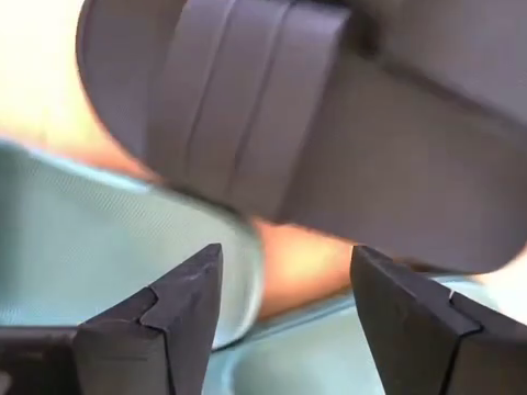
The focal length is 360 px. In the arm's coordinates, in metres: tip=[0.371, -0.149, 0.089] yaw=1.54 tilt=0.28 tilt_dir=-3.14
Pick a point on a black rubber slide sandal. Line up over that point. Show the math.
Black rubber slide sandal: at (276, 99)
Going straight down, the gripper lands at: (275, 222)
Error right in the image ≈ -0.003 m
Error up in the image ≈ 0.056 m
Image right, in the arm's axes = (cos(yaw), sin(yaw)) = (cos(1.54), sin(1.54)) = (0.031, 1.000)
Image up, in the arm's axes = (-sin(yaw), cos(yaw)) = (-1.000, 0.031)
Move = error right × image right + error up × image up = -0.003 × (0.031, 1.000) + 0.056 × (-1.000, 0.031) = (-0.056, -0.001) m
Target = tip + move = (0.371, -0.149) + (-0.056, -0.001) = (0.315, -0.150) m
Length of the move = √((-0.056)² + (-0.001)²) = 0.056 m
Lined up to begin with (within 0.02 m)? 0.056 ≥ 0.02, so no
